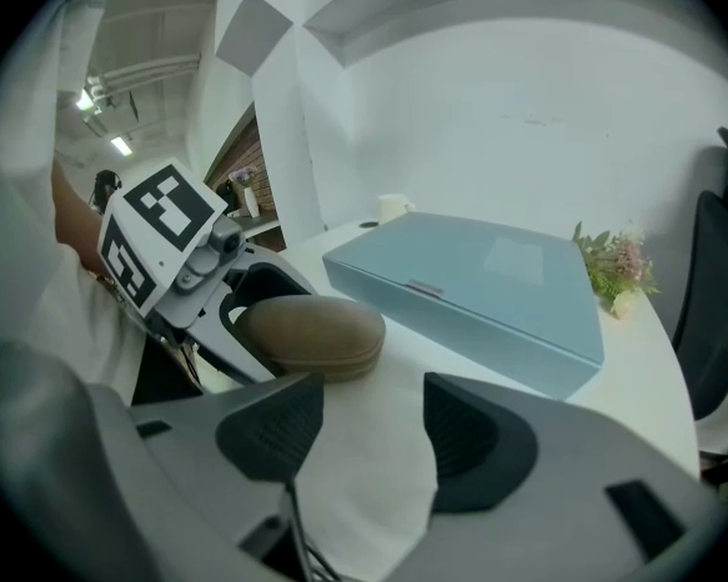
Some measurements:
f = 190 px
Query: So how far is the case at (314, 334) from the flat light-blue box at (477, 280)? Answer in a sentence.
Result: The 3D distance between the case at (314, 334) and the flat light-blue box at (477, 280) comes to 15.8 cm.
Query: I'd like the distance from the camera to the flat light-blue box at (477, 280). Answer in a sentence.
Result: Looking through the camera, the flat light-blue box at (477, 280) is about 16.8 cm away.
Query: What depth would a depth sensor at the camera report for the point at (476, 133)? Answer in a sentence.
Result: The depth of the point at (476, 133) is 34.8 cm.
Query: How far apart are the point at (487, 345) and the point at (347, 362) in real space, point to point? Answer in a sentence.
Result: Taking depth into account, the point at (487, 345) and the point at (347, 362) are 11.9 cm apart.
Query: Hey, which is nearer the camera, the point at (220, 351) or the point at (487, 345)? Answer in a sentence.
Result: Measured from the camera, the closer of the point at (220, 351) and the point at (487, 345) is the point at (220, 351).
